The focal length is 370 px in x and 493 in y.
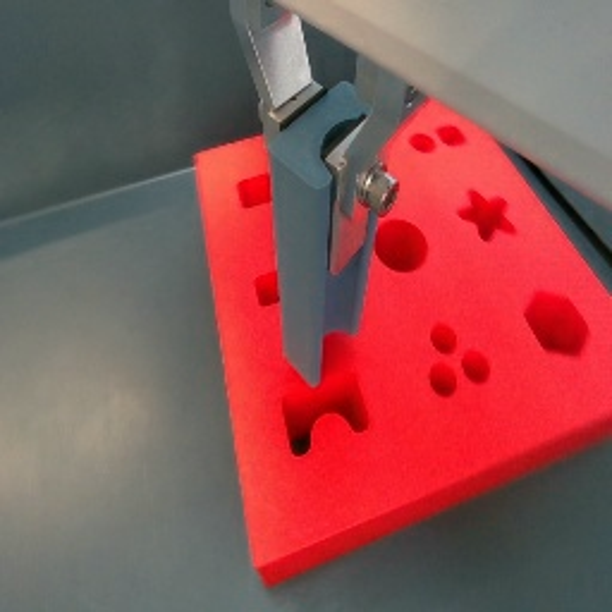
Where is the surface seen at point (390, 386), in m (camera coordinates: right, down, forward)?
(0.049, 0.032, 0.199)

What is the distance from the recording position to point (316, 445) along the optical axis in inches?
7.29

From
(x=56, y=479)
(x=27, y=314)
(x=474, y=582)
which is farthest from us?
(x=27, y=314)

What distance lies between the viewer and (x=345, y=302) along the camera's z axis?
181 mm

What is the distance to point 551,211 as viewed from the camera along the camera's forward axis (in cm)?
32.6

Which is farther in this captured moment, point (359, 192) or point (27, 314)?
point (27, 314)

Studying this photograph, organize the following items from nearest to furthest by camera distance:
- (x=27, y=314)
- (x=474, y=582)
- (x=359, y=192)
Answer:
(x=359, y=192)
(x=474, y=582)
(x=27, y=314)

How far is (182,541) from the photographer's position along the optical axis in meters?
0.21

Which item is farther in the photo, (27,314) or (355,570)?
(27,314)

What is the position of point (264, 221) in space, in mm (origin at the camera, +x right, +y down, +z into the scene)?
(-24, -44, 256)

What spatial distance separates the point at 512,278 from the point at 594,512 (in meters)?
0.11

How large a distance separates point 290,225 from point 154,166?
0.876ft

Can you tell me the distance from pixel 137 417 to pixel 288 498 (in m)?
0.13

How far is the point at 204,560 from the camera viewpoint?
20.7 centimetres

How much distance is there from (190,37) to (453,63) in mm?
297

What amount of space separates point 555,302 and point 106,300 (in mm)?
315

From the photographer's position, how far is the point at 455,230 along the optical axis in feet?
0.81

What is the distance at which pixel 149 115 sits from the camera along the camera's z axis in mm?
325

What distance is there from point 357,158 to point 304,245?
0.03m

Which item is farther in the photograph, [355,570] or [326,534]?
[355,570]

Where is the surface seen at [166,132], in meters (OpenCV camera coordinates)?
(-0.121, -0.118, 0.338)

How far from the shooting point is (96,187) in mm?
342

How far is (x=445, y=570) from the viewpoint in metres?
0.20
